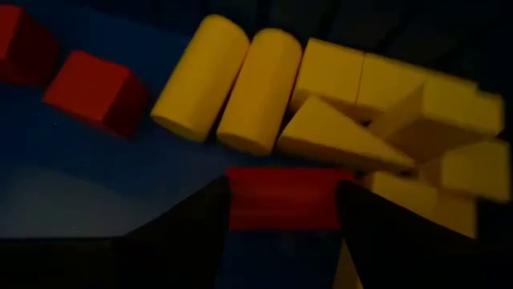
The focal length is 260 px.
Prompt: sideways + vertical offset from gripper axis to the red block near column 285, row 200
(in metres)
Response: Right by 0.001 metres, down by 0.005 metres

